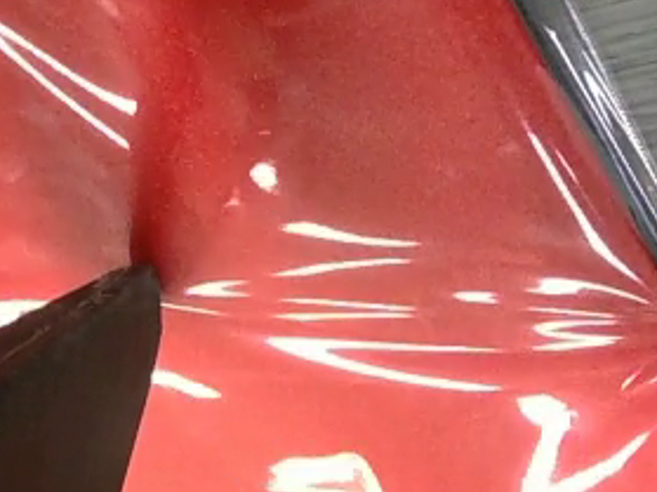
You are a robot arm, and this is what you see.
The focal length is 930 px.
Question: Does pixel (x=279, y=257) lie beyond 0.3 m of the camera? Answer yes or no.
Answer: No.

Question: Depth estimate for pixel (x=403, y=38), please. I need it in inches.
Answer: 4.6

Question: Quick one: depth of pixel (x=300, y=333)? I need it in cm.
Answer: 16.0

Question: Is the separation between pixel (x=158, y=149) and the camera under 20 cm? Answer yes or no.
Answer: Yes.

